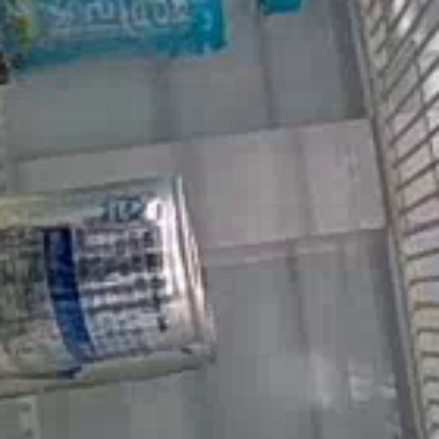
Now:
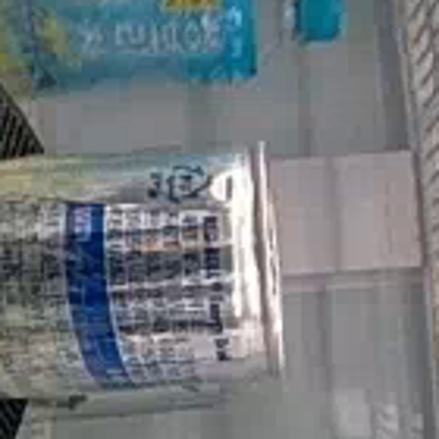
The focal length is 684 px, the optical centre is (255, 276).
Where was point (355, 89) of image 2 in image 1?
[313, 60]
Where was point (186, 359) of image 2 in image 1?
moved
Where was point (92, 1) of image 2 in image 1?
out of view
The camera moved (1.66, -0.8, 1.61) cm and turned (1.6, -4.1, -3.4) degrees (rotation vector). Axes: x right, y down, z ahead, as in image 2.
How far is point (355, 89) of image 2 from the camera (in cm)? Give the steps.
In image 1: (313, 60)
Lens distortion: small
Corrected for the turn = (313, 60) rotated by (-1.6, 4.1, 3.4) degrees = (374, 84)
Shift in x = 374 - 355 = 19 px
Pixels from centre = 374 - 255 = 119 px
Depth = (focal length * move right - pixels from centre * move ahead) / shift = (684 * 1.66 - 119 * 1.61) / 19 = (1135.44 - 191.59) / 19 = 943.85 / 19 = 49.7 cm
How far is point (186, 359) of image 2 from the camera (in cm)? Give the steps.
In image 1: it moved, so can't triangulate
Depth by eye ≈ 13.0 cm
